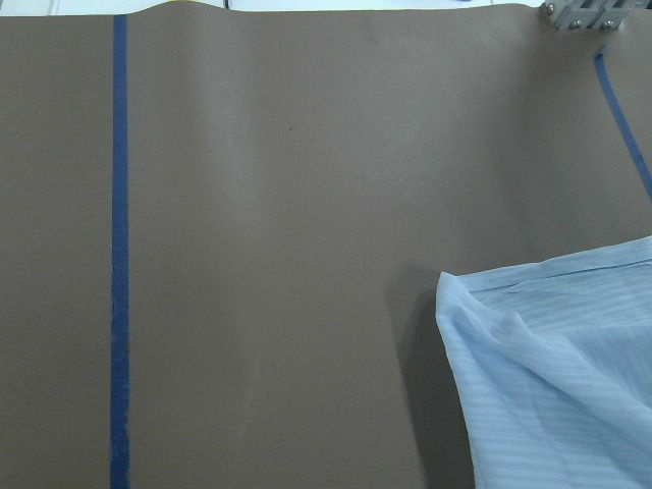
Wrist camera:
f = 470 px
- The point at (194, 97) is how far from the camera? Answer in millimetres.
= 352
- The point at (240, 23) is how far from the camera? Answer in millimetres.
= 384
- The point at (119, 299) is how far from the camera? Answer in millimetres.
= 292
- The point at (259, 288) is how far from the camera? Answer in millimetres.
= 305
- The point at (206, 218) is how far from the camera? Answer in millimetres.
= 318
